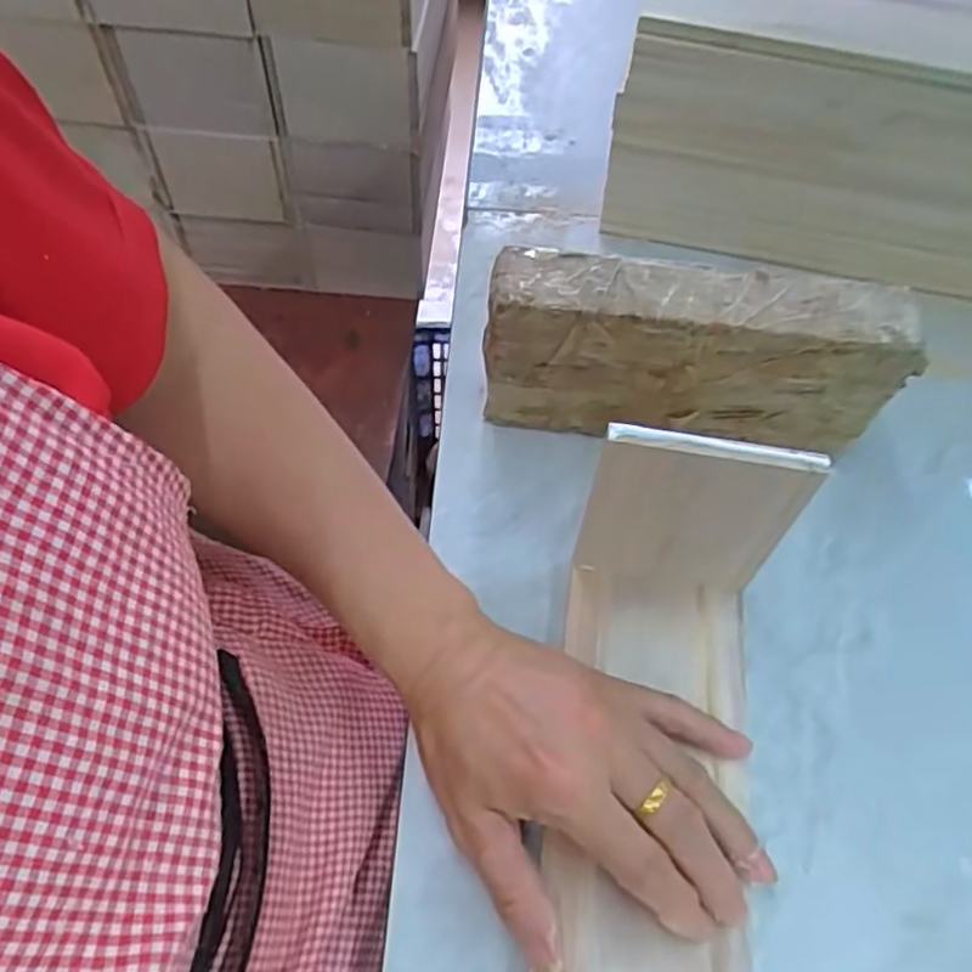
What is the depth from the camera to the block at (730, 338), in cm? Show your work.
Edge pixels: (484, 327), (925, 368)
Actual size parallel to the image plane ≈ 23.7 cm
Size in the image = √((925 - 484)² + (368 - 327)²) = 443 px
Focal length ≈ 770 px
Distance = focal length × actual size / size in the image = 770 × 23.7 / 443 = 41.2 cm
